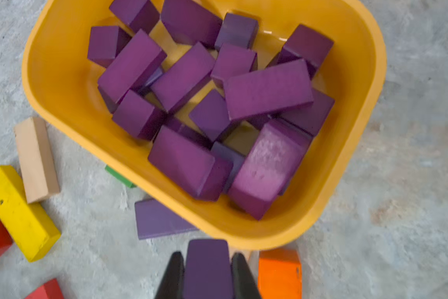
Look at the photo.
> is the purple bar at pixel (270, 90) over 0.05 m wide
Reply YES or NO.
NO
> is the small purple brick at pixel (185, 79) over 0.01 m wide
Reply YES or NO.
YES
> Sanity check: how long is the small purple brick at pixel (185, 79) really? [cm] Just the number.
5.4
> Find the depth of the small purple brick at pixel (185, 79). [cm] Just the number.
21.2
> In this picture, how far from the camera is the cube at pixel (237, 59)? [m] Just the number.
0.202
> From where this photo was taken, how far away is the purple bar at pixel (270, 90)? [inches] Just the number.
7.1
